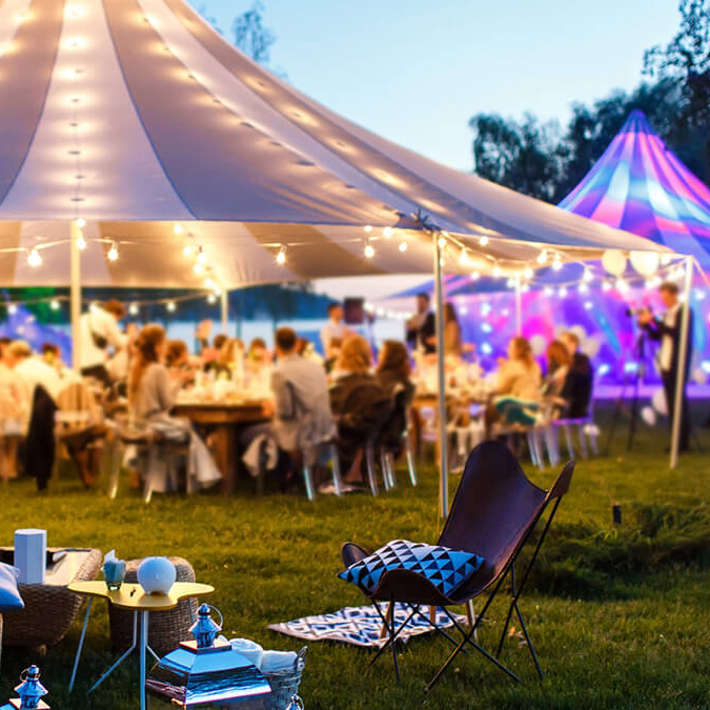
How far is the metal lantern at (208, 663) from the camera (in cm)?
309.0
